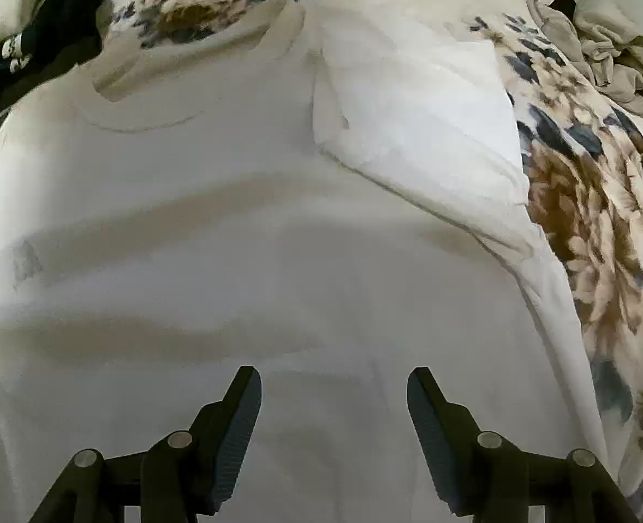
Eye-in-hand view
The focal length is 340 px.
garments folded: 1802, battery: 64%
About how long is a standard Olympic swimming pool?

50 metres

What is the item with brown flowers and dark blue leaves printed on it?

Floral fabric, like a bedsheet

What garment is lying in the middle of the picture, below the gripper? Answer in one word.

Shirt

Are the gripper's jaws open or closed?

Open

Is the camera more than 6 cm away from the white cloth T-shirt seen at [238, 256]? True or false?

true

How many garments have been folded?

1802 garments

